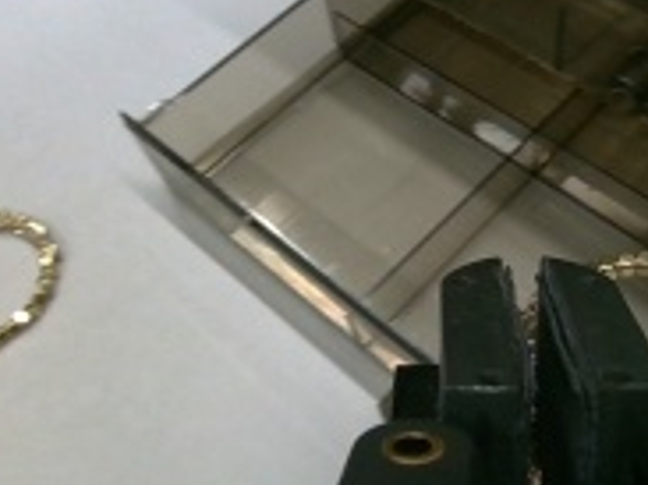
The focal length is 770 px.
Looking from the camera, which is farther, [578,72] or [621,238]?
[621,238]

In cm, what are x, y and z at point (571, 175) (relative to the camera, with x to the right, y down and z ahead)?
(6.3, -1.7, 18.9)

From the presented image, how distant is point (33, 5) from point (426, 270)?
0.581 ft

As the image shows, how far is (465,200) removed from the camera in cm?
20.2

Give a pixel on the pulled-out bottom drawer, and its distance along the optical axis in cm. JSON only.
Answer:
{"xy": [288, 157], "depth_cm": 22.2}

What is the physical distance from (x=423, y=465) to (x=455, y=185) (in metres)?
0.146

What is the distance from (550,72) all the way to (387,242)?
0.194ft

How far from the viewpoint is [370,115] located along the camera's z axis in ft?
0.739

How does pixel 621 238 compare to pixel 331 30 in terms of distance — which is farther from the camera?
pixel 331 30

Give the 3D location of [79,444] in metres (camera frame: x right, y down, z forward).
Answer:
(-0.055, 0.046, 0.185)

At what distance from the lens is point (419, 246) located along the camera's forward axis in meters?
0.197

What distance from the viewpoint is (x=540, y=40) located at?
0.169m

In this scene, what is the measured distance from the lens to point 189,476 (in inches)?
6.90

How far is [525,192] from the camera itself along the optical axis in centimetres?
20.0

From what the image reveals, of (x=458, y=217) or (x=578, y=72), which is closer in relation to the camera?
(x=578, y=72)

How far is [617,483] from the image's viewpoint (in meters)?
0.071

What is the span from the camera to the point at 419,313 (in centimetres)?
18.6

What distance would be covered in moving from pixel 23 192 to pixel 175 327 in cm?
6.9
